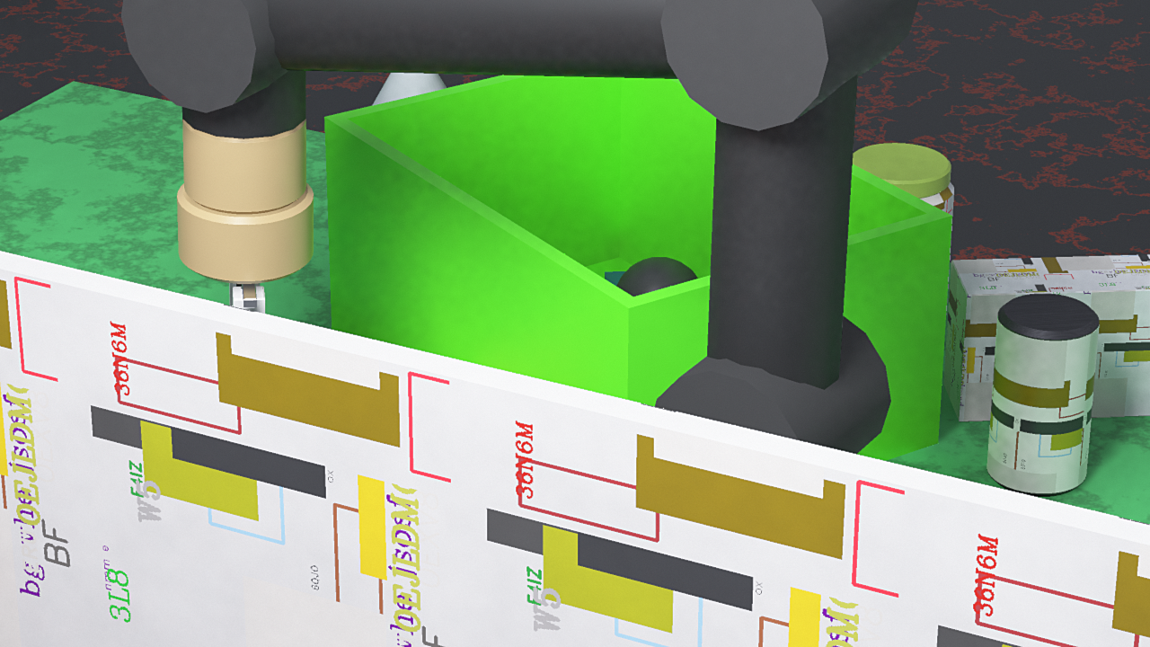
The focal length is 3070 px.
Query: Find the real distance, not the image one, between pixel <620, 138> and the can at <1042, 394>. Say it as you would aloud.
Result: forty-seven centimetres
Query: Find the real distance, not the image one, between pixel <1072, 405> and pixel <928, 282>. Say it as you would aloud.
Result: thirteen centimetres
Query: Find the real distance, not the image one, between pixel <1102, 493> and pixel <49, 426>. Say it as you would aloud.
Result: seventy centimetres
